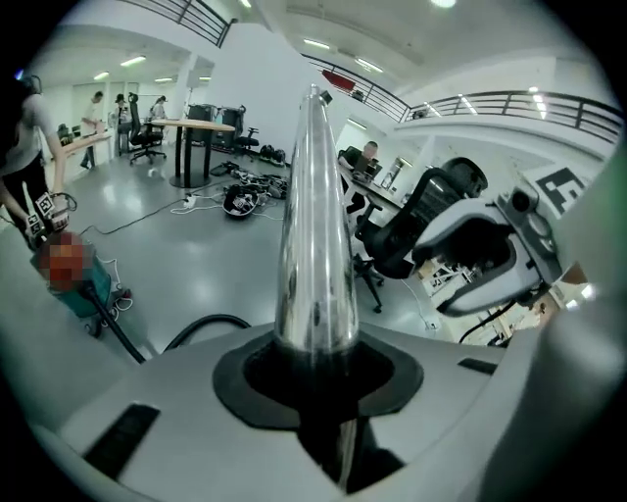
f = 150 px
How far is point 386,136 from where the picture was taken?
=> Point 386,136 sits about 455 centimeters away.
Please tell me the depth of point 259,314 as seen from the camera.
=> 84 centimeters from the camera.
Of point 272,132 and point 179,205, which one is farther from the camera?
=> Looks like point 272,132.
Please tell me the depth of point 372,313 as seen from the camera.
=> 117 centimeters or so.
